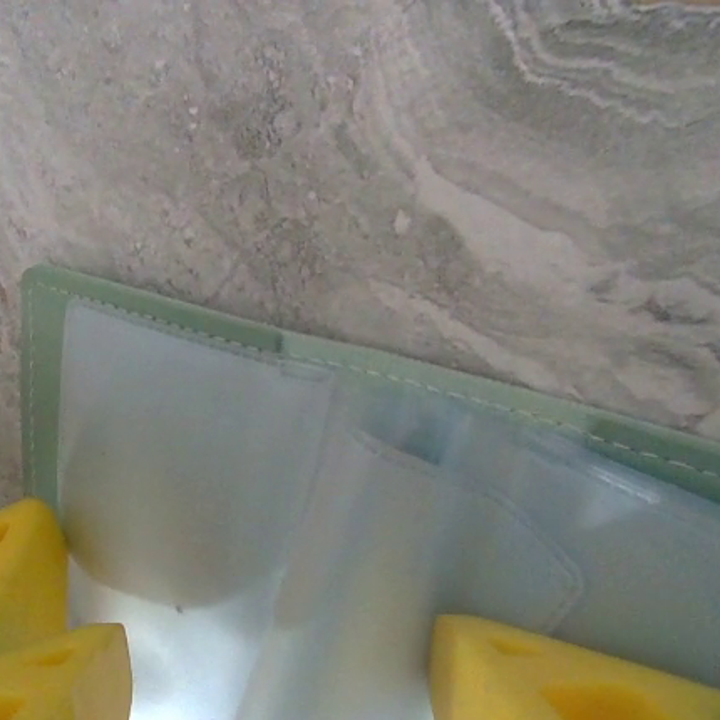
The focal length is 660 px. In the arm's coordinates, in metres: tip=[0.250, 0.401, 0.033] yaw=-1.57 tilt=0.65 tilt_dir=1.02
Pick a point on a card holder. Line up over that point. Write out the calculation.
Card holder: pixel (277, 514)
Going straight down, the gripper lands at: (325, 615)
Offset right in the picture ~ -0.009 m
Offset up in the picture ~ 0.015 m
Picture right, in the arm's axes = (cos(yaw), sin(yaw)) = (cos(-1.57), sin(-1.57)) = (0.001, -1.000)
Picture up, in the arm's axes = (-sin(yaw), cos(yaw)) = (1.000, 0.001)
Move = offset right * picture right + offset up * picture up = -0.009 * (0.001, -1.000) + 0.015 * (1.000, 0.001) = (0.015, 0.009) m
New position = tip + move = (0.250, 0.401) + (0.015, 0.009) = (0.265, 0.410) m
Length of the move = sqrt(0.015**2 + 0.009**2) = 0.017 m
Lined up before moving (within 0.02 m)? 0.017 < 0.02, so yes
